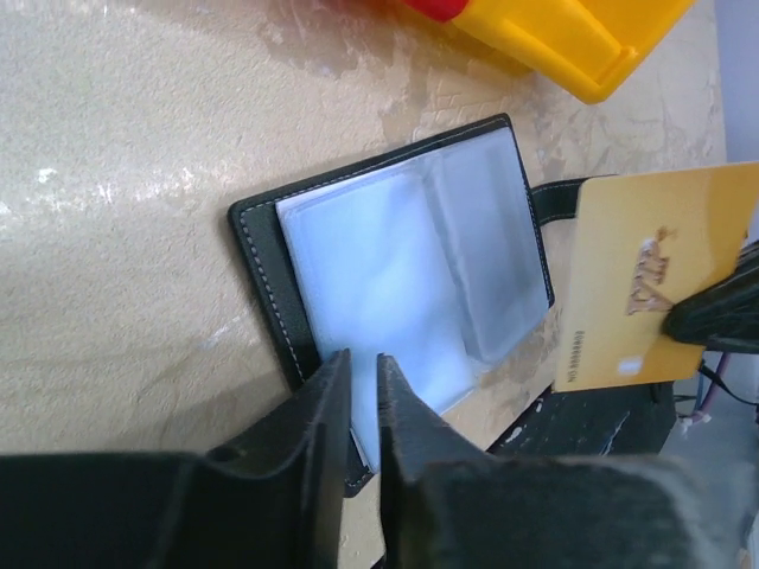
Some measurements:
Would a robot that picked up the yellow bin located at (x=586, y=44) and carried it to the card holder located at (x=254, y=218) need to move it farther from the camera or closer to the camera?
closer
From the camera's view, to reach the yellow bin located at (x=586, y=44), which way must the card holder located at (x=254, y=218) travel horizontally?
right
To be placed on the yellow bin located at (x=586, y=44), does the card holder located at (x=254, y=218) have to go down or up in the frame?
up
